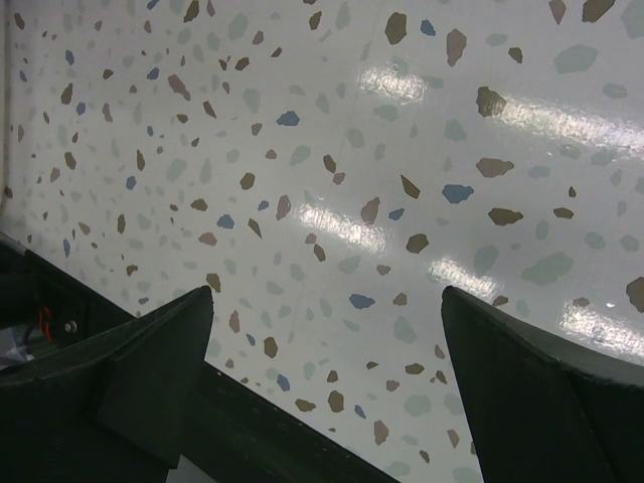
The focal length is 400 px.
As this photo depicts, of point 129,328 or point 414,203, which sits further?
point 414,203

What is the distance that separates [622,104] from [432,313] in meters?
0.161

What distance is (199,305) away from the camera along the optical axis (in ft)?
0.435

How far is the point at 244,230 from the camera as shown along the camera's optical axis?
1.084 feet

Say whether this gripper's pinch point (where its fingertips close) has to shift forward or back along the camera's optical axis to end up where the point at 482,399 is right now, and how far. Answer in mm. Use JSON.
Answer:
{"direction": "back", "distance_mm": 39}

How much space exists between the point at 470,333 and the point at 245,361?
0.272 metres

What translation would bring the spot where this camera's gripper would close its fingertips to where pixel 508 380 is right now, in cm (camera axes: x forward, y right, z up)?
(-5.5, 4.4, -1.4)

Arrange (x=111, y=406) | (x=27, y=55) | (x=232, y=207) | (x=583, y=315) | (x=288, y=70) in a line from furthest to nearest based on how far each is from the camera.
(x=27, y=55)
(x=232, y=207)
(x=288, y=70)
(x=583, y=315)
(x=111, y=406)

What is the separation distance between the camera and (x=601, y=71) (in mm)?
209

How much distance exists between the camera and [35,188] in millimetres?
455

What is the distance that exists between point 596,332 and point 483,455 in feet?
0.541

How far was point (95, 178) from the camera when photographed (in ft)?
1.327

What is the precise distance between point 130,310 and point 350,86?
0.318 m

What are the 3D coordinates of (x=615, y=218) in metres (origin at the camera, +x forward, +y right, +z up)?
(0.216, 0.158, 0.016)

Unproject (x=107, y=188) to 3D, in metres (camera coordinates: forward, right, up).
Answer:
(0.399, -0.226, 0.060)

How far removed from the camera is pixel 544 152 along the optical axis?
0.226 m

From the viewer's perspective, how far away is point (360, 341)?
0.978 ft

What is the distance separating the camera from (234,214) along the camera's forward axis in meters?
0.332

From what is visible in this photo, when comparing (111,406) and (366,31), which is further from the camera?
(366,31)

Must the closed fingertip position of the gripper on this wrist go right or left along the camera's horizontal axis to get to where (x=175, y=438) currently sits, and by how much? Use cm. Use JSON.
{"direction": "left", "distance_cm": 4.3}

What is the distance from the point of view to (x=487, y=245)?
248mm

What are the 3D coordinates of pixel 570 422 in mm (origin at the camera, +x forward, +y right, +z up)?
(70, 43, -31)

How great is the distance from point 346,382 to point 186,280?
0.175 meters

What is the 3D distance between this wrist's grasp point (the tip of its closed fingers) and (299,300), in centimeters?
17.0

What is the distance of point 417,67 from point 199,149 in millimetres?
191

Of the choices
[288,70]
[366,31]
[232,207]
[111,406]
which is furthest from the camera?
[232,207]

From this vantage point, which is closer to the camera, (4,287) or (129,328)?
(129,328)
